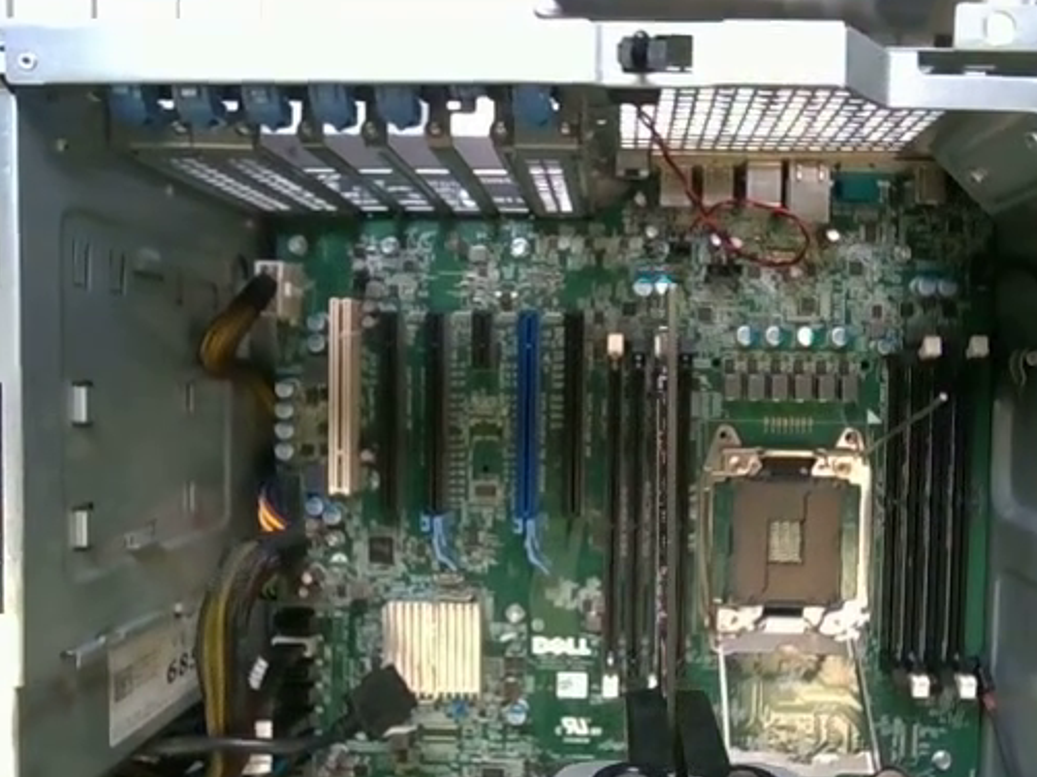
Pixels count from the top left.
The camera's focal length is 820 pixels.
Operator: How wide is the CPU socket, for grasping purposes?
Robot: 7.6 cm.
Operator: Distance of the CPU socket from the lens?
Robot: 36.7 cm.
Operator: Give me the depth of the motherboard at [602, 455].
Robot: 36.8 cm.
